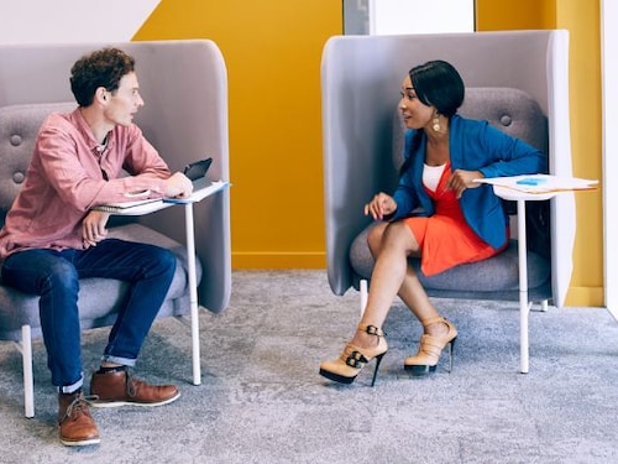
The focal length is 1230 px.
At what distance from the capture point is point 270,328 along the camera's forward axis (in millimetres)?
4244

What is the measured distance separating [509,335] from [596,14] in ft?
3.94

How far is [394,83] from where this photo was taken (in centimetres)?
403

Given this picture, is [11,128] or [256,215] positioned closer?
[11,128]

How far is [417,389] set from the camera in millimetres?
3508

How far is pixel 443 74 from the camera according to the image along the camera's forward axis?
11.9 feet

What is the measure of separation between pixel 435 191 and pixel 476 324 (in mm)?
688

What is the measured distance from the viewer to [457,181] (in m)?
3.56

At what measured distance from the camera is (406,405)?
3.36 metres

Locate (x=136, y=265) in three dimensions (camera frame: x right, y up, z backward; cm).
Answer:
(-47, -9, -337)

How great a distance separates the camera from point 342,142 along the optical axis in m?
3.85

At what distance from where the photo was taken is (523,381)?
3.56 metres

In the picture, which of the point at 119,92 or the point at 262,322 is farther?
the point at 262,322

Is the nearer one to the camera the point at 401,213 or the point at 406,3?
the point at 401,213

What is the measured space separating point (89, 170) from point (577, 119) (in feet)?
6.19

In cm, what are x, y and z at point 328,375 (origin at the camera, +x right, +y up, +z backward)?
(5, -41, -352)

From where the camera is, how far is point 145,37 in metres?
5.25

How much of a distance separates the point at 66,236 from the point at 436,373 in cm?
116

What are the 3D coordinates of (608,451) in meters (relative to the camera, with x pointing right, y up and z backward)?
(0.72, -0.52, -2.96)

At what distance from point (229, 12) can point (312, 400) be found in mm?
2296

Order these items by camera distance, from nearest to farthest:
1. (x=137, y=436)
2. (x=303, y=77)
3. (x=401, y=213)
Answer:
(x=137, y=436)
(x=401, y=213)
(x=303, y=77)

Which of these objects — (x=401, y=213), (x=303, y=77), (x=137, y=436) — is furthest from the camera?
(x=303, y=77)

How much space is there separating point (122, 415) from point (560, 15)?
2.17 m
